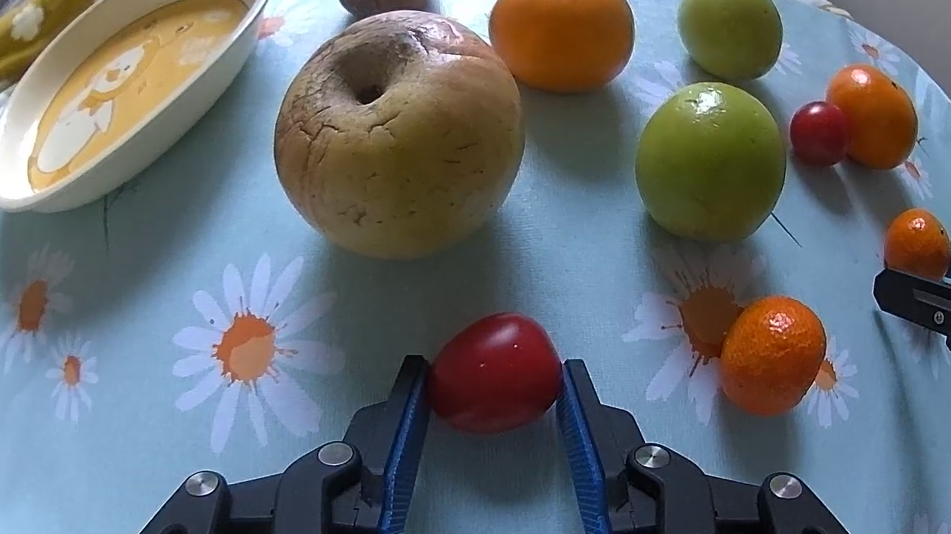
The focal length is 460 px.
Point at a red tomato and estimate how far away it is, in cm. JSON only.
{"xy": [496, 377], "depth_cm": 10.5}
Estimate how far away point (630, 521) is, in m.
0.065
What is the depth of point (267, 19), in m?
0.212
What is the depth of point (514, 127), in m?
0.115
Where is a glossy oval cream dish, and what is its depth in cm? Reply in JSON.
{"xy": [127, 78], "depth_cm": 18.2}
